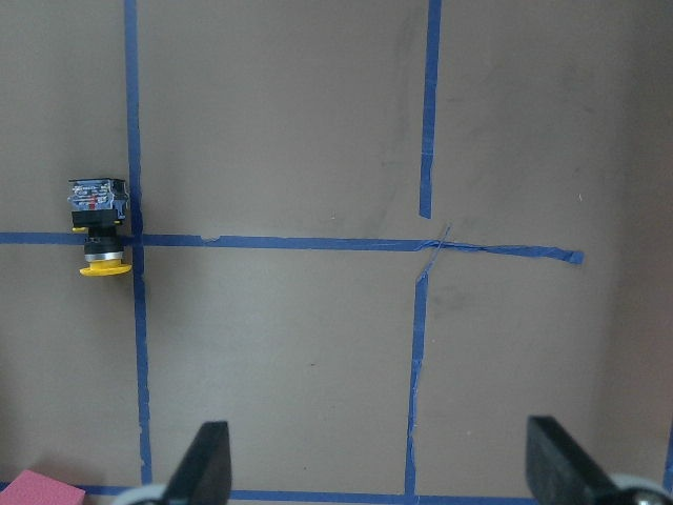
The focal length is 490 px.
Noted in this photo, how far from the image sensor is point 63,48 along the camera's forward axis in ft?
1.280

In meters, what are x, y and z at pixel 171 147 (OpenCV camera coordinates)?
(-0.136, -0.088, 0.402)

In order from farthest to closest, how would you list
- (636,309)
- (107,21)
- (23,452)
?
(23,452) > (636,309) > (107,21)

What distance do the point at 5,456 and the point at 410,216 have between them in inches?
16.91

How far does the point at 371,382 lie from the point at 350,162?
19.2 centimetres

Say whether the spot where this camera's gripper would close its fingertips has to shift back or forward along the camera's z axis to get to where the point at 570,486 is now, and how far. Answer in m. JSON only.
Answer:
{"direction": "back", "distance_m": 0.043}

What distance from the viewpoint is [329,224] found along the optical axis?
40.9 cm

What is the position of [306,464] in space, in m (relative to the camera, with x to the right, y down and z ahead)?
(-0.029, 0.191, 0.444)

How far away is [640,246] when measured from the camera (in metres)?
0.408

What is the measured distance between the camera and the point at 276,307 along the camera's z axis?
42.2 centimetres

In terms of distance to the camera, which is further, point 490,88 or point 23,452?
point 23,452

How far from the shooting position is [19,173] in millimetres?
407

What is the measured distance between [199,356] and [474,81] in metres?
0.327

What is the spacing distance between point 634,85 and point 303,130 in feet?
0.877

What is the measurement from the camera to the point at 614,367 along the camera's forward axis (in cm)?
42.5

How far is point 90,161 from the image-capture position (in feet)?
1.328

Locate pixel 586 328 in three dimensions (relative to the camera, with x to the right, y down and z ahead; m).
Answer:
(0.214, 0.064, 0.420)

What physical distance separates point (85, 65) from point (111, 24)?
0.128 feet

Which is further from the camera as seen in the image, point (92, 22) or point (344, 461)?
point (344, 461)

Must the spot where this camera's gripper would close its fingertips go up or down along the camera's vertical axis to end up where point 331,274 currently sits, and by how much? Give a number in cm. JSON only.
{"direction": "up", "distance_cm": 4.1}

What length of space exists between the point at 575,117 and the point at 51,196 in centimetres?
43.7

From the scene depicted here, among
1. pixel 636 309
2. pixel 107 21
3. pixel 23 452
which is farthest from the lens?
pixel 23 452

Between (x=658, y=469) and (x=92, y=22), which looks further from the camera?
(x=658, y=469)

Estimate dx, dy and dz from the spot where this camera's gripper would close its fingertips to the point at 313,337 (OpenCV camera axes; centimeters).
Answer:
(-3.3, 1.4, 26.5)

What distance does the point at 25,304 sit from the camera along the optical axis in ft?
1.394

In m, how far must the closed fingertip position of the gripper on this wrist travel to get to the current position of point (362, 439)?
0.300

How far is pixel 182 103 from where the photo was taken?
1.298 feet
